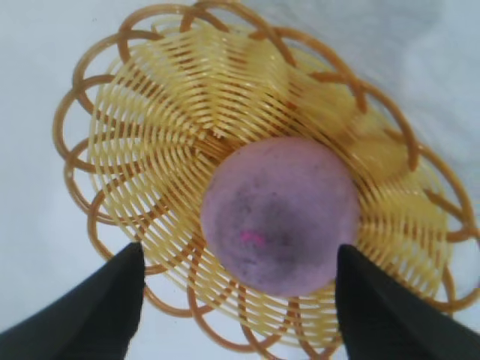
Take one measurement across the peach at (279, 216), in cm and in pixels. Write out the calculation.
Real span ≈ 5.9 cm
Edges: (248, 285), (315, 142)
Span in pixels = √((315 − 248)² + (285 − 142)²) = 158 px
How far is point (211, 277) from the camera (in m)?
0.173
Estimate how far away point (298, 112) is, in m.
0.153
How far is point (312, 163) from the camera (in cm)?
13.3
